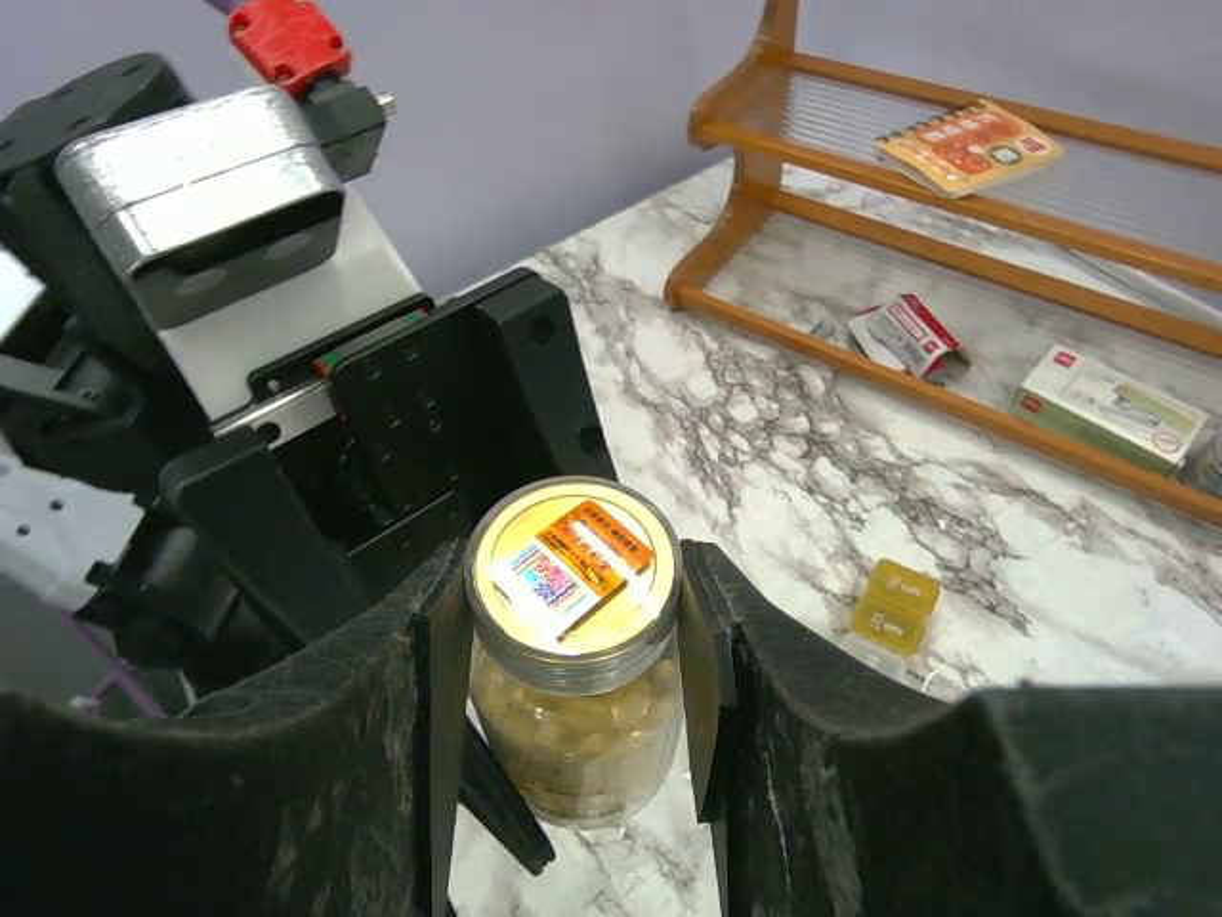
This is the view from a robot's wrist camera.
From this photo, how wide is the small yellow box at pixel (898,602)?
~38mm.

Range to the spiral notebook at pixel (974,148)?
~511mm.

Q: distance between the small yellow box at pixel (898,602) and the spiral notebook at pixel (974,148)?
~314mm.

